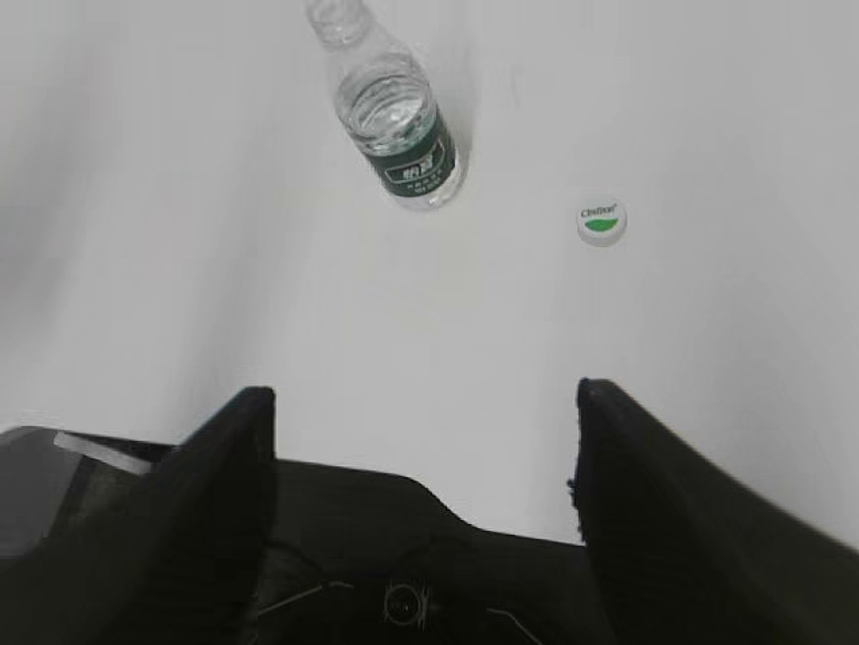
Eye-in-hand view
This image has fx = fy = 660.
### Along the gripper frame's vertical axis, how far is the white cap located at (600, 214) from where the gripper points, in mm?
down by 57

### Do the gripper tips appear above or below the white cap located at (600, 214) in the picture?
Below.

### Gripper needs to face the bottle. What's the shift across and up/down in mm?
left by 18 / up by 15

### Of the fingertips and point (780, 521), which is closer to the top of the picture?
The fingertips.

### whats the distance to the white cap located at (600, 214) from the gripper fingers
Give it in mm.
344

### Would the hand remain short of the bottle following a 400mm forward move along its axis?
No.

